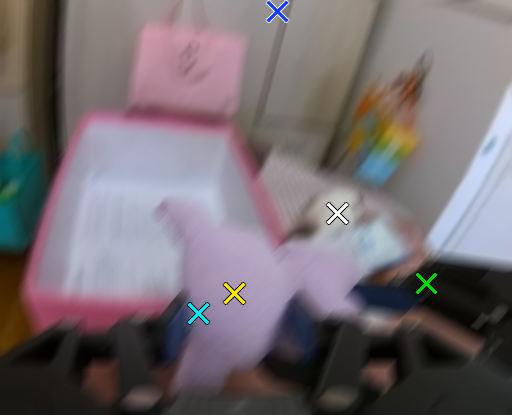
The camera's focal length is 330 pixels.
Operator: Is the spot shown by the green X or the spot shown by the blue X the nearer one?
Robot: The spot shown by the green X.
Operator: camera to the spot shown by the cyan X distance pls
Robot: 12.7 centimetres.
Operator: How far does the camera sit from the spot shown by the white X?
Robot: 44.7 centimetres.
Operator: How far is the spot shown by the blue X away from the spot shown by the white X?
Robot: 83.5 centimetres.
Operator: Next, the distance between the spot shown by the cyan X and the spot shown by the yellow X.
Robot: 1.7 centimetres.
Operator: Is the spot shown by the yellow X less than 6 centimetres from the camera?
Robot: No.
